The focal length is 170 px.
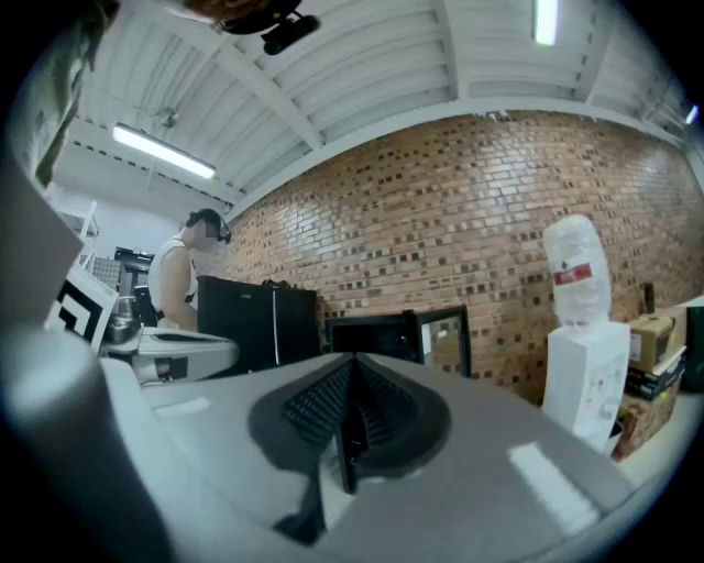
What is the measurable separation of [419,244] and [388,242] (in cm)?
19.1

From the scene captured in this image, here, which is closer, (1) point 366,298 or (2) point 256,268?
(1) point 366,298

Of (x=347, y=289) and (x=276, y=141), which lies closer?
(x=347, y=289)

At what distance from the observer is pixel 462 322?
0.663 metres

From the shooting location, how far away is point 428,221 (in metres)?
0.924

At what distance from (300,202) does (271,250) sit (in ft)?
1.774

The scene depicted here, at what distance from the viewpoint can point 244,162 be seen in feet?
5.451

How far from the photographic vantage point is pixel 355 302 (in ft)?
3.481

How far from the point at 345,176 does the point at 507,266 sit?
1.293 meters

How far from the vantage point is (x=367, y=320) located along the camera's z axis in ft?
2.040

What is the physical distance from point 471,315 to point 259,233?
2019 mm

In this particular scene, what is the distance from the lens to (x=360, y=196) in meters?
1.153

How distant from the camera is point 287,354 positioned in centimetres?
87.6

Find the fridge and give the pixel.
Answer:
[375, 334]

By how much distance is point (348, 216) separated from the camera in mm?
1175

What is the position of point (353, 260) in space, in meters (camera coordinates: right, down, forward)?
(-0.003, -0.109, 1.108)

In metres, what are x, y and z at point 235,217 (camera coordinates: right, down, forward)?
(-1.717, -0.860, 2.038)

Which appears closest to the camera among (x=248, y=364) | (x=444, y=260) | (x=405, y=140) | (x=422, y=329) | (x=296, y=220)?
(x=422, y=329)
